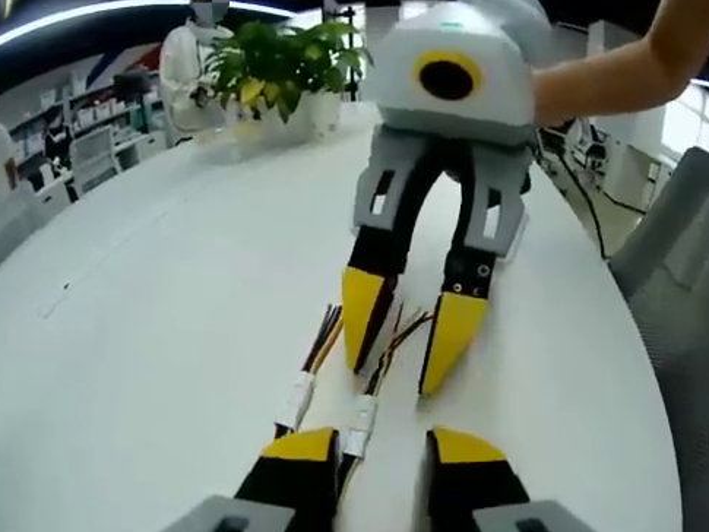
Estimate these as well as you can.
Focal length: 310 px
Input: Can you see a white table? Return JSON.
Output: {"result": true}
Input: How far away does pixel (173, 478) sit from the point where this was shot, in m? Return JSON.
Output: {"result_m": 0.108}
